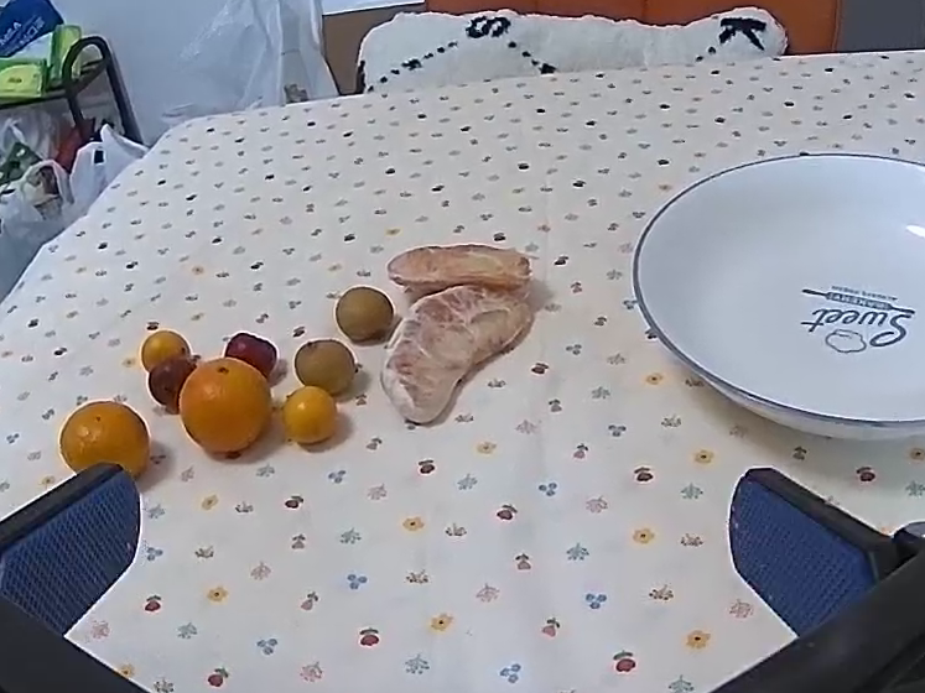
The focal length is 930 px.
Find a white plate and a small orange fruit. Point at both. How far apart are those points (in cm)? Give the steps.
White plate: pixel (874, 297), depth ~ 40.2 cm
Small orange fruit: pixel (228, 404), depth ~ 38.6 cm
Gap in the image plane ~ 29.9 cm
Depth gap = 40.2 - 38.6 = 1.6 cm
Total distance = sqrt(gap in the image plane**2 + depth gap**2) = sqrt(29.9**2 + 1.6**2) = 29.9 cm
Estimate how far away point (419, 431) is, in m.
0.392
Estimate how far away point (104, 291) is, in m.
0.538
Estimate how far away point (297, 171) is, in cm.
63.6
